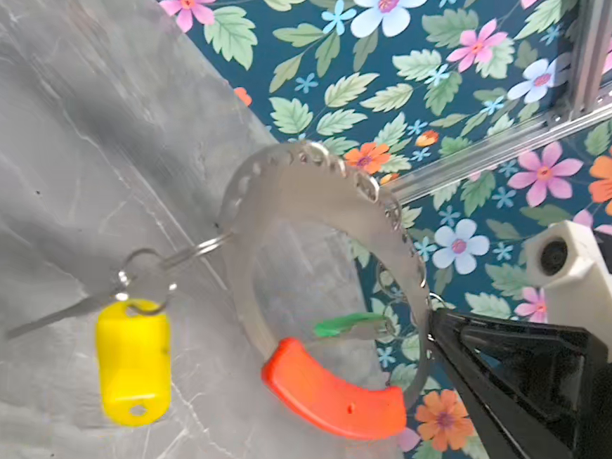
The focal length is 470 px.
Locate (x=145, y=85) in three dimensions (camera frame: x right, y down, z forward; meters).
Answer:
(-0.115, -0.092, 0.348)

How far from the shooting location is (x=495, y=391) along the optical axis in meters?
0.21

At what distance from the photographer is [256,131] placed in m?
0.54

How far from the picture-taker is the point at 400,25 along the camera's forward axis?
572mm

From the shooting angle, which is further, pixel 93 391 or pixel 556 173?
pixel 556 173

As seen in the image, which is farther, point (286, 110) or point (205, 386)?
point (286, 110)

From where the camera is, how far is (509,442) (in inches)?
8.26

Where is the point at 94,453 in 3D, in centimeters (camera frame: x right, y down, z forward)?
(-9.0, 8.9, 18.8)

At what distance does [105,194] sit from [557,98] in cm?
71.9

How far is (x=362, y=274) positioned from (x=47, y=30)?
652 mm

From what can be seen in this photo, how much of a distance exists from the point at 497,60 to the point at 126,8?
489 mm

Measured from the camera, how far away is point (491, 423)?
0.21 meters

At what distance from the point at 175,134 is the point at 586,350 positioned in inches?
11.65

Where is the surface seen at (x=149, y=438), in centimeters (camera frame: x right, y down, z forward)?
(-7.8, 9.7, 22.0)

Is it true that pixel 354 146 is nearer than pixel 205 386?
No

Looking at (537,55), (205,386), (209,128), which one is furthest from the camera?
(537,55)

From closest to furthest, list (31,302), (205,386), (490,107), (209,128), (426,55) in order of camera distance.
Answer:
1. (31,302)
2. (205,386)
3. (209,128)
4. (426,55)
5. (490,107)

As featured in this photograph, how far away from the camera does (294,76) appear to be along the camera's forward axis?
0.59 metres

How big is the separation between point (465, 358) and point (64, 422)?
0.575 feet

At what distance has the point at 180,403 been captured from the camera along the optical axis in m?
0.25

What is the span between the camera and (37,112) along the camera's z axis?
23.8cm

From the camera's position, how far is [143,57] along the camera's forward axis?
363 millimetres

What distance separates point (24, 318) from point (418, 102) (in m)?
0.60
